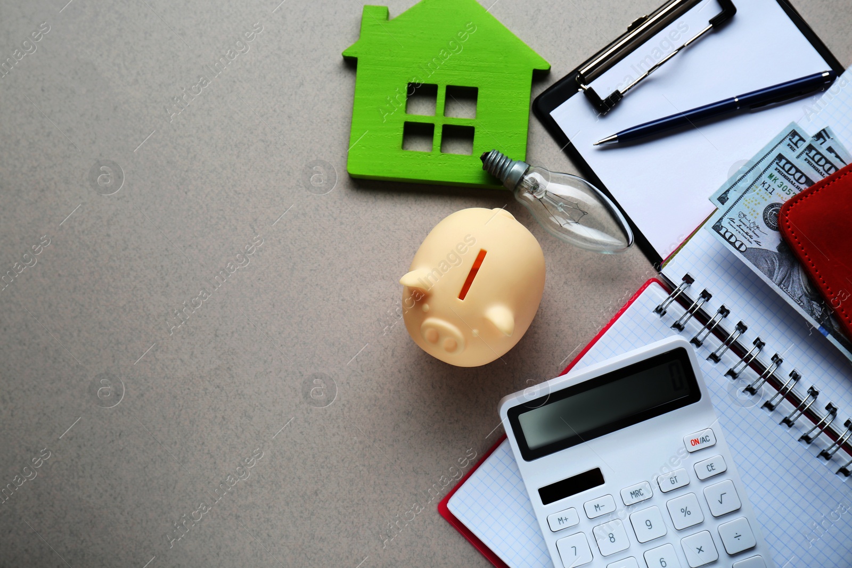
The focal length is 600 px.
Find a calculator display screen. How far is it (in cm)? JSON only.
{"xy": [604, 404], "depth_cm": 32.7}
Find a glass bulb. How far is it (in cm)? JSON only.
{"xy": [563, 204], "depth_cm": 34.6}
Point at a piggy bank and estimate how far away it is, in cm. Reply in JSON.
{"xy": [473, 286], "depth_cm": 28.2}
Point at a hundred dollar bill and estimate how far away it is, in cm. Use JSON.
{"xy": [759, 163], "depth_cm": 33.9}
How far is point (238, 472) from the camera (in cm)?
35.7
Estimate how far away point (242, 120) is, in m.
0.374
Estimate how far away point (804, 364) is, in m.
0.336
